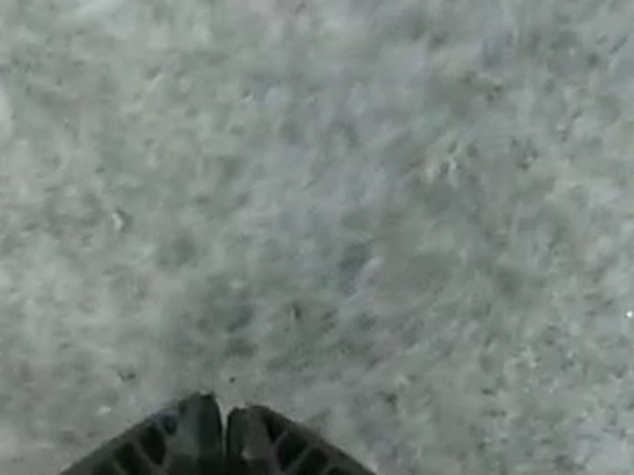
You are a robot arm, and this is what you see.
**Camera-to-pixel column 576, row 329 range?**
About 0.146 meters.

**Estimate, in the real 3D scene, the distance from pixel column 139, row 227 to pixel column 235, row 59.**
About 0.031 meters.

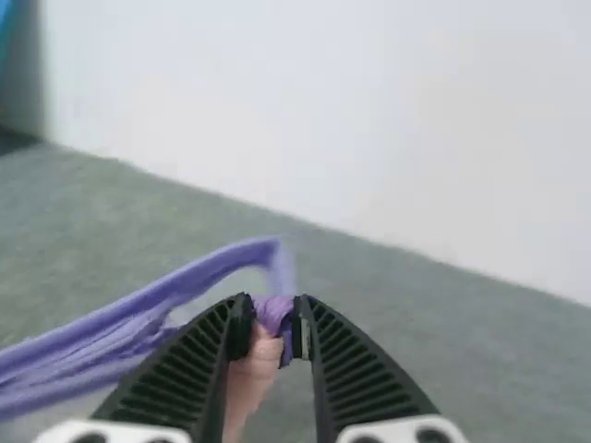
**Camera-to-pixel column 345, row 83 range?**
About 0.480 meters.

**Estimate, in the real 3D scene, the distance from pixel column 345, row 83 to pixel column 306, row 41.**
About 0.064 meters.

